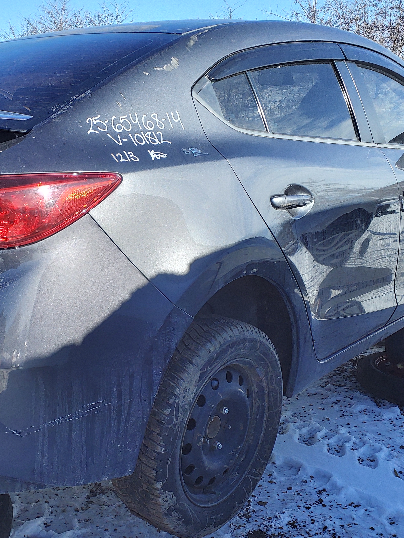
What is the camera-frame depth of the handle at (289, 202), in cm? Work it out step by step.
Opposite edges: (270, 202), (313, 200)
Actual size across the view ≈ 12.6 cm
Apparent size = √((313 - 270)² + (202 - 200)²) = 43 px
Focal length ≈ 650 px
Distance = focal length × actual size / apparent size = 650 × 12.6 / 43 = 190.5 cm
